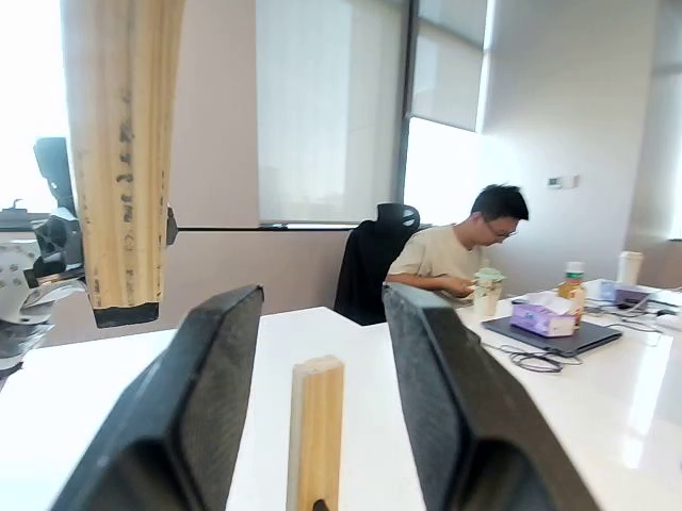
Seen from the camera, the point at column 250, row 312 lies at a depth of 3.6 inches.
Seen from the camera, the point at column 100, row 103 lies at a depth of 5.2 inches.
Seen from the camera, the point at column 134, row 52 lies at a depth of 5.2 inches.
Seen from the camera, the point at column 46, row 314 lies at a depth of 10.5 inches.
Seen from the camera, the point at column 191, row 331 lies at a depth of 2.8 inches.
